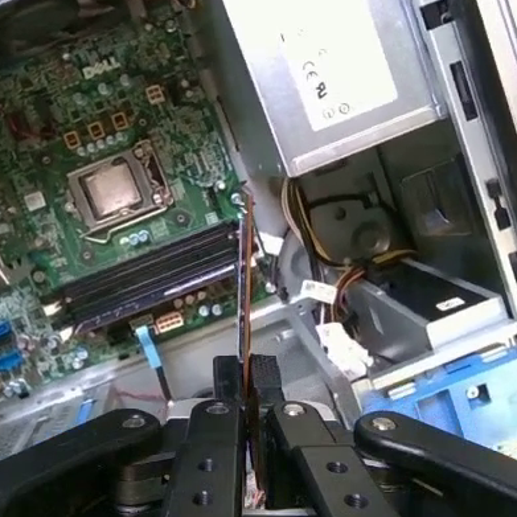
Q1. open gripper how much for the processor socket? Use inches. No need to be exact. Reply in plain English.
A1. A grasp on the processor socket requires a jaw opening of about 3 inches.

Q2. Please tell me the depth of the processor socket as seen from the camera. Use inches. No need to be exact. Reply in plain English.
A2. The distance from the camera to the processor socket is 15 inches.

